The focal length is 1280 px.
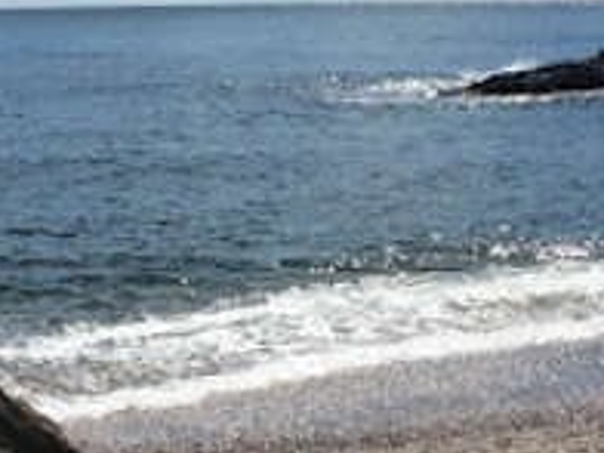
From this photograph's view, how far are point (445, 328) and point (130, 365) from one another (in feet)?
11.2

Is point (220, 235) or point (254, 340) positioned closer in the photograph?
point (254, 340)

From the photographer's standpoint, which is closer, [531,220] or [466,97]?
[531,220]

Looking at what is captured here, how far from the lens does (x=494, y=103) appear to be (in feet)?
157

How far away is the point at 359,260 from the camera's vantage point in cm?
1770

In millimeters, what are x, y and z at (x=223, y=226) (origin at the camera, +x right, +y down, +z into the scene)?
(-1289, -5, 20878)

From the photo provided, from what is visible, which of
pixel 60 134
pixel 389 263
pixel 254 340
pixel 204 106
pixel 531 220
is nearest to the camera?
pixel 254 340

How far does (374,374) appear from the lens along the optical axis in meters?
11.9

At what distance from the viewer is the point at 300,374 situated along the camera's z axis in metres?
12.0

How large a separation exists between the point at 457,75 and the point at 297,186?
141 feet

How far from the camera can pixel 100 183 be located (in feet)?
87.9

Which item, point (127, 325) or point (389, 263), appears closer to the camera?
point (127, 325)

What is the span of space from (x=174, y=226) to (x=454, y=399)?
10.4m

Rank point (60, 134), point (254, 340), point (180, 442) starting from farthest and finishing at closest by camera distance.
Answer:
point (60, 134)
point (254, 340)
point (180, 442)

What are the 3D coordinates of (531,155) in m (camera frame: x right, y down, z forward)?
(5.49, -1.71, 30.85)

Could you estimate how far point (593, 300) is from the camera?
48.5ft

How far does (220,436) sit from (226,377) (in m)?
1.75

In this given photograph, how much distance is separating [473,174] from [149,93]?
30868mm

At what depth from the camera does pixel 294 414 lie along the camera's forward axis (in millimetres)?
10769

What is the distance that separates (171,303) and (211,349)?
2.46m

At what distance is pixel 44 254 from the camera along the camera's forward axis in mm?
18476

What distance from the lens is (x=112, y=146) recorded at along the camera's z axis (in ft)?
113

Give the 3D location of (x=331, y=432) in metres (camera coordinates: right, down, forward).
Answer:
(0.22, 1.62, 10.15)
